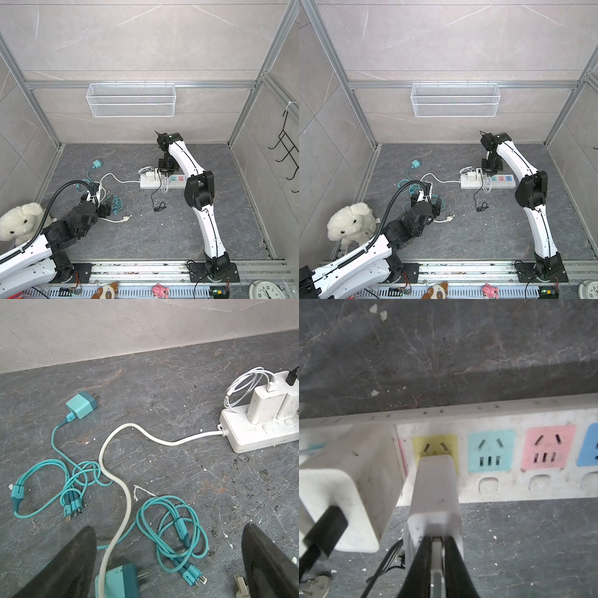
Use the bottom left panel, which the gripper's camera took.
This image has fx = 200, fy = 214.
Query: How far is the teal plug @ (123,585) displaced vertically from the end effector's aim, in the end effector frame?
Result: down: 0.151 m
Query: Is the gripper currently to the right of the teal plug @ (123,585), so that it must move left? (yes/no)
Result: yes
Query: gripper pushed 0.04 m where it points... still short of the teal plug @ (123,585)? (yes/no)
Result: yes
